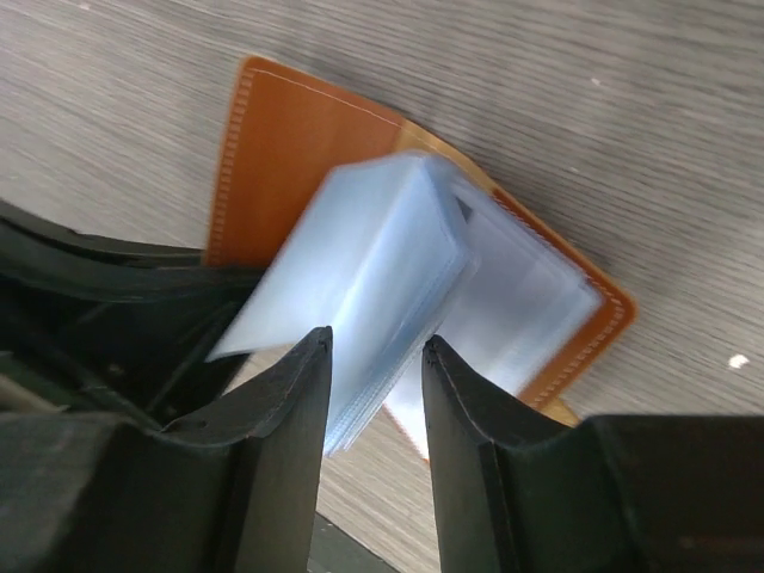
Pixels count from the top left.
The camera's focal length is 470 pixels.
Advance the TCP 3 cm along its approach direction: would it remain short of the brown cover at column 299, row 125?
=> Yes.
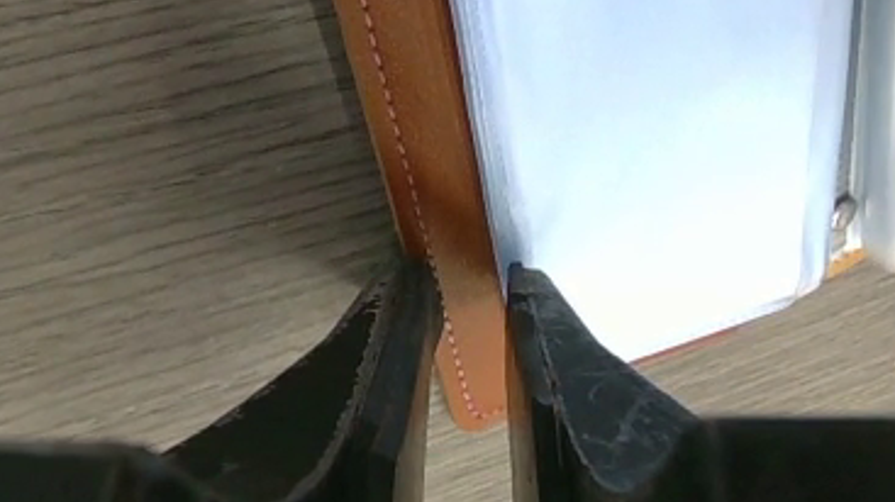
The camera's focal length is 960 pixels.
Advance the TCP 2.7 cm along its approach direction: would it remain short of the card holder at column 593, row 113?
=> No.
